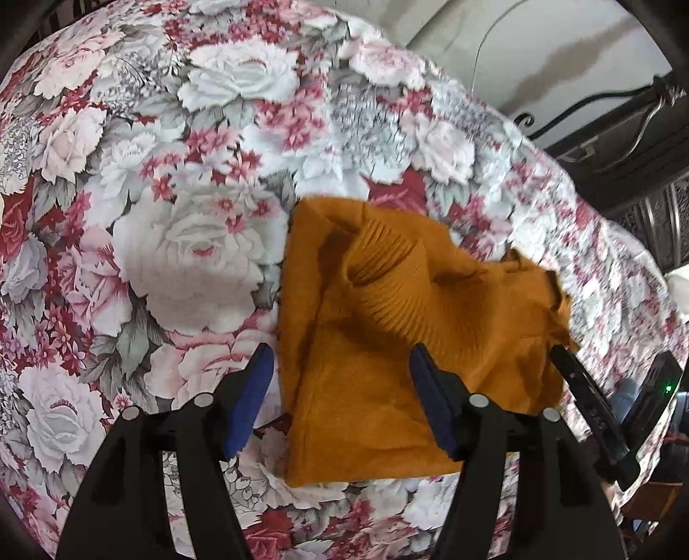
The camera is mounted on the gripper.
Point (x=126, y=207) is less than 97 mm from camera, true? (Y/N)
N
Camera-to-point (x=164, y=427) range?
around 62 mm
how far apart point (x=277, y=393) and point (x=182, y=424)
around 119 mm
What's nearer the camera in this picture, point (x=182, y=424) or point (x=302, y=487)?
point (x=182, y=424)
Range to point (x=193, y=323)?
around 156 mm
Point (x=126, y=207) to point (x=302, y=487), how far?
around 252 mm
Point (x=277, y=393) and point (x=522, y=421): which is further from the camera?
point (x=277, y=393)
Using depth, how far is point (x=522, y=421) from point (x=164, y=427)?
around 118 mm
